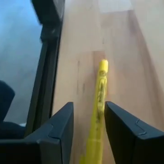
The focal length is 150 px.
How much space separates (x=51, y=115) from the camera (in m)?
0.12

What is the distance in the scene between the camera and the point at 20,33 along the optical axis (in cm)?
151.6

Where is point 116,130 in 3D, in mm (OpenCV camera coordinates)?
(18, 26, 78)

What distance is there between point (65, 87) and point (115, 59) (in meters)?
0.06

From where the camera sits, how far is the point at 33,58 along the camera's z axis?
129.3 cm

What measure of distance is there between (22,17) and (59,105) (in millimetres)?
1871

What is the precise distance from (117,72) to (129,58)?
21 millimetres

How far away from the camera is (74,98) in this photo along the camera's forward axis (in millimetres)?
129

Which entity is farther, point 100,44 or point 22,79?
point 22,79

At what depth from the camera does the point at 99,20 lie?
18.5cm

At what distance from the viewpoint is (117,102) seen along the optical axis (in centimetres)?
12.3

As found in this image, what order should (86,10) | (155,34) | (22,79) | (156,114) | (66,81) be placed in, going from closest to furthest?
(156,114) < (66,81) < (155,34) < (86,10) < (22,79)

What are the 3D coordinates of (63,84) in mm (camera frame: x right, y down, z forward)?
(-17, 3, 138)

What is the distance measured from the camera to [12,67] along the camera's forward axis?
125.7cm

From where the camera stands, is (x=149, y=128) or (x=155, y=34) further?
(x=155, y=34)

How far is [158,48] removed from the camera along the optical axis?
0.15 meters

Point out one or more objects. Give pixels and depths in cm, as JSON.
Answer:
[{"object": "yellow pen", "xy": [100, 100], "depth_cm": 11.8}]

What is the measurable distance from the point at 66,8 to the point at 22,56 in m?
1.24
